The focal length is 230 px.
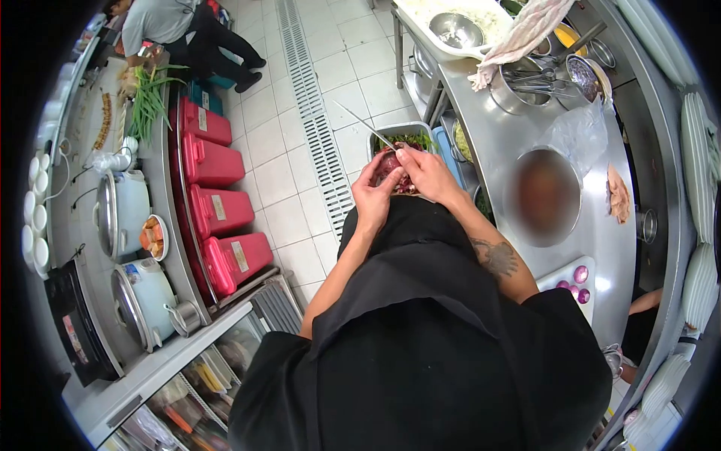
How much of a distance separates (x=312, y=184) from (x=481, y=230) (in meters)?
1.27

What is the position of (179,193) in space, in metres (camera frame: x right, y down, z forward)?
(-0.984, -0.186, 0.820)

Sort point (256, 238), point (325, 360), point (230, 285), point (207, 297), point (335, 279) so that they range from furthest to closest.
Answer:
1. point (256, 238)
2. point (230, 285)
3. point (207, 297)
4. point (335, 279)
5. point (325, 360)

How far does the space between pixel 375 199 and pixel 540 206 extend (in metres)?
0.46

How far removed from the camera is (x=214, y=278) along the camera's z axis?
0.96 meters

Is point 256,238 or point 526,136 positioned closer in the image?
point 526,136

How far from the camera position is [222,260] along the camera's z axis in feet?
3.22

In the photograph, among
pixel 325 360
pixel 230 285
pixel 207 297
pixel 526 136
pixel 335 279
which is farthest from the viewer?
pixel 230 285

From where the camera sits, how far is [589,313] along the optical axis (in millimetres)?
507

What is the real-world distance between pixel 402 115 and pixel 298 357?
1.39 metres

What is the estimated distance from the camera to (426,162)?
1.222ft

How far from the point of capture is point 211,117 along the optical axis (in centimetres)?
120.8

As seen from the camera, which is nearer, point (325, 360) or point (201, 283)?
point (325, 360)

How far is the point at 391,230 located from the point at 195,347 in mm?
896

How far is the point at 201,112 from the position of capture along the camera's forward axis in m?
1.07

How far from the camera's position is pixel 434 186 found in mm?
367

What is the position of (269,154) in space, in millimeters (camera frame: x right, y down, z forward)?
(-771, -540, 1445)

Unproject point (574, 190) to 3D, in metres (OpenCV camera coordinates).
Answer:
(0.582, -0.123, 0.499)

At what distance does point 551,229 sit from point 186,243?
1.44 metres

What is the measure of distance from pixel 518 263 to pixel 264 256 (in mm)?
1447

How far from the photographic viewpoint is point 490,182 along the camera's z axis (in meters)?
0.54

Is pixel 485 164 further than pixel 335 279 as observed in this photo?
Yes

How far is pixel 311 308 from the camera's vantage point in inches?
15.33
